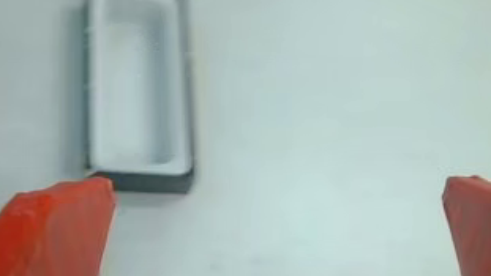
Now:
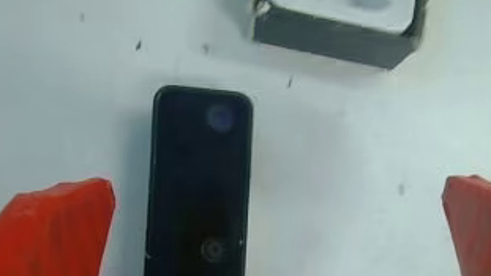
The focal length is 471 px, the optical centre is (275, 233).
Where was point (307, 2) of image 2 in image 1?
[119, 165]
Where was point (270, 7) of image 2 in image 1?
[95, 171]
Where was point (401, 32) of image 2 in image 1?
[182, 173]
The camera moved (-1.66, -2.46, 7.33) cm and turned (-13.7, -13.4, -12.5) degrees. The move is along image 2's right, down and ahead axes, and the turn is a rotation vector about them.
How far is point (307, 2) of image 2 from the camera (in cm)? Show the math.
Same point in image 1: (119, 165)
Lens distortion: small
Without the rotation = (119, 165) rotated by (13.7, 13.4, 12.5) degrees = (258, 28)
Parallax in x = 258 - 307 = -49 px
Pixels from centre = 258 - 275 = -17 px
Depth = (focal length * move right - pixels from centre * move ahead) / parallax = (471 * (-1.66) - (-17) * 7.33) / (-49) = (-781.86 - (-124.61)) / (-49) = -657.25 / (-49) = 13.4 cm
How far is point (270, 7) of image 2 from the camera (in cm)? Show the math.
Same point in image 1: (95, 171)
Lens distortion: small
Without the rotation = (95, 171) rotated by (13.7, 13.4, 12.5) degrees = (234, 31)
Parallax in x = 234 - 270 = -36 px
Pixels from centre = 234 - 275 = -41 px
Depth = (focal length * move right - pixels from centre * move ahead) / parallax = (471 * (-1.66) - (-41) * 7.33) / (-36) = (-781.86 - (-300.53)) / (-36) = -481.33 / (-36) = 13.4 cm
